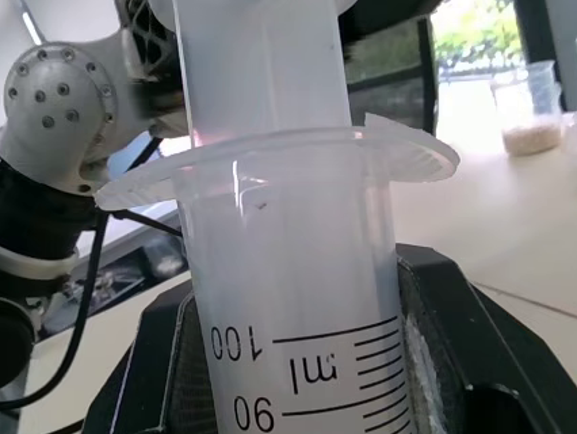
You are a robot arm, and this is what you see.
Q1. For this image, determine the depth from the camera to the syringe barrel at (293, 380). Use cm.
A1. 7.3

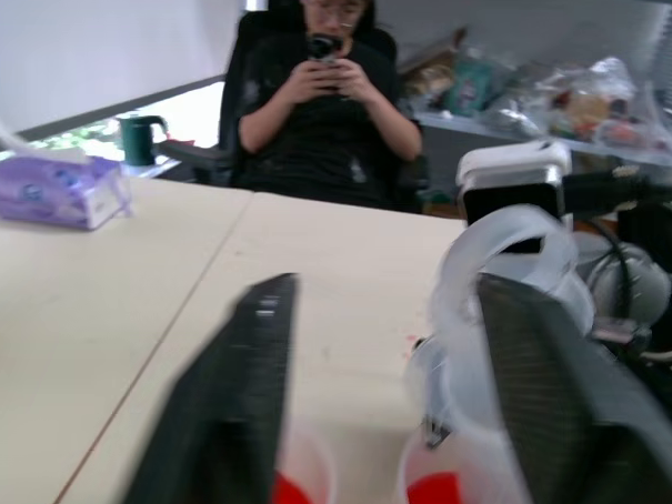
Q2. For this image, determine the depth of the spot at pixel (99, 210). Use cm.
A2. 53.2

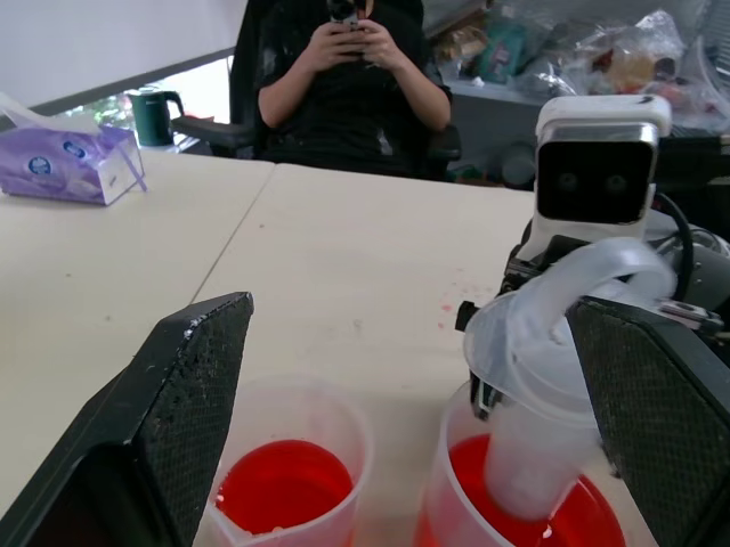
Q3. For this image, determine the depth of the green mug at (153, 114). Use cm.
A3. 138.8

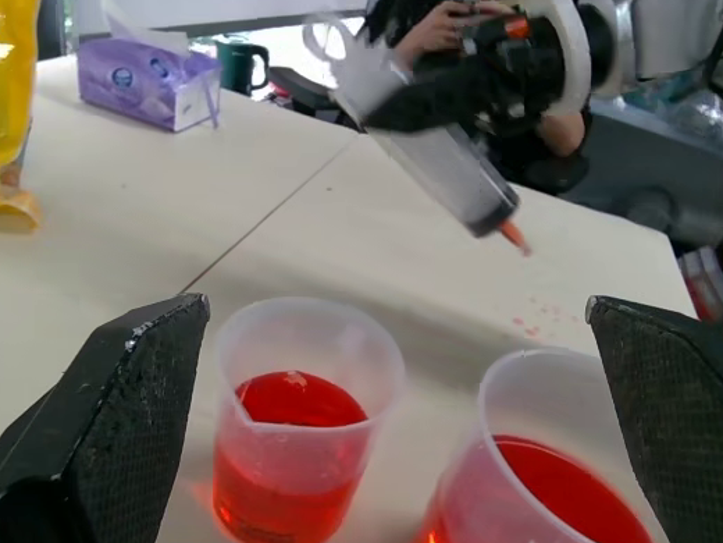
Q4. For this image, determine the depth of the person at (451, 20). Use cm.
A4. 92.8

